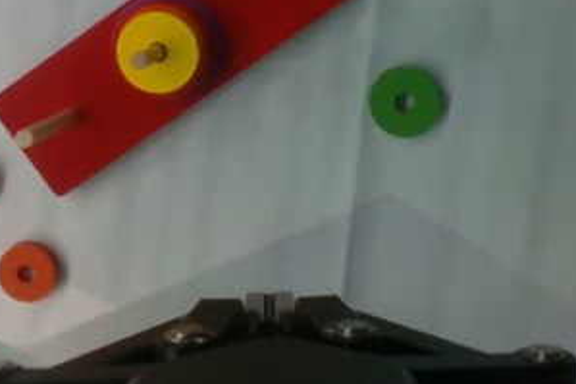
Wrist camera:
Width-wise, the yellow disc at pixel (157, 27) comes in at 37 millimeters.
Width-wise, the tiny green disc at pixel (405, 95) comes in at 34 millimeters.
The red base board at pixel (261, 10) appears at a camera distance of 405 millimeters.
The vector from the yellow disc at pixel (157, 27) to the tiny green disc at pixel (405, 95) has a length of 122 millimeters.
